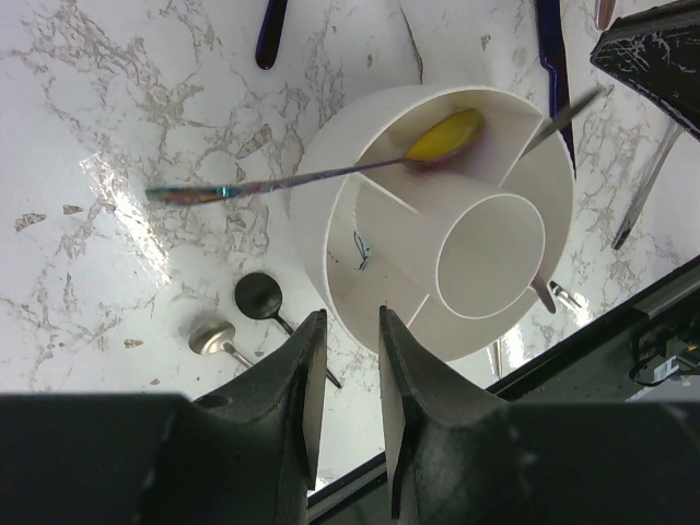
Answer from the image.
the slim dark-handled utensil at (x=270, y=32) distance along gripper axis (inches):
7
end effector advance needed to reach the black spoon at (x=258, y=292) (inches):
3
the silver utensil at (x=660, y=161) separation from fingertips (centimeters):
38
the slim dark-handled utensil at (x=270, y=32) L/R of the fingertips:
left
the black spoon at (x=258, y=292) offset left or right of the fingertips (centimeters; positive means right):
-6
